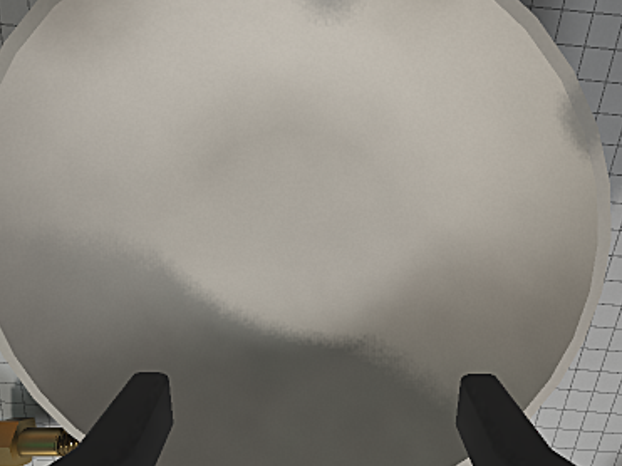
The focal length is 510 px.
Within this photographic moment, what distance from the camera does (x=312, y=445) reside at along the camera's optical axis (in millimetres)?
160

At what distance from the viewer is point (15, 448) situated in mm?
172

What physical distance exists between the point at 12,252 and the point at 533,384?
5.60 inches

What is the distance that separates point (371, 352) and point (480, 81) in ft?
0.287

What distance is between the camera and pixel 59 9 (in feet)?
0.358

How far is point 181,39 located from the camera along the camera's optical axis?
129mm

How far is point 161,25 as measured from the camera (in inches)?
4.91

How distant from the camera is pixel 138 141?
14.3 cm

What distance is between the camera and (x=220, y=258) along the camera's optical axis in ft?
0.518

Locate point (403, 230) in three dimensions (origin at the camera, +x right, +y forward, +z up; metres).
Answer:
(0.028, 0.153, 0.001)

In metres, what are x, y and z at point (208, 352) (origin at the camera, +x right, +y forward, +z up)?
(-0.033, 0.165, -0.039)

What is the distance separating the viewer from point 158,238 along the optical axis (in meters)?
0.156

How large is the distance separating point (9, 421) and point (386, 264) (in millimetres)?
140

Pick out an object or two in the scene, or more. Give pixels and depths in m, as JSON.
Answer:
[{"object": "bolt", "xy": [25, 443], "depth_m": 0.172}, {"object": "bowl", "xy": [285, 208], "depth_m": 0.152}]

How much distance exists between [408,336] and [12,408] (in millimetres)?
143
